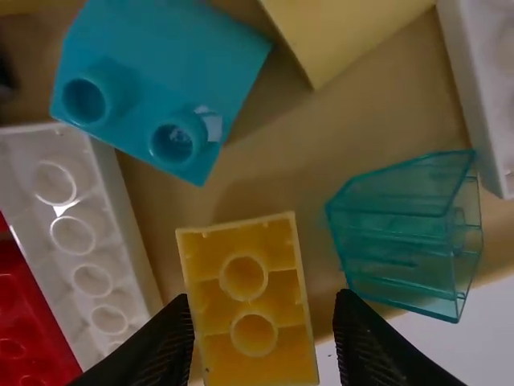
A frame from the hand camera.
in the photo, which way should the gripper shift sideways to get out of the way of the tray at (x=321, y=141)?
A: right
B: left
B
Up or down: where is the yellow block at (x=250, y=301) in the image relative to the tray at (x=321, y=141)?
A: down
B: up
A
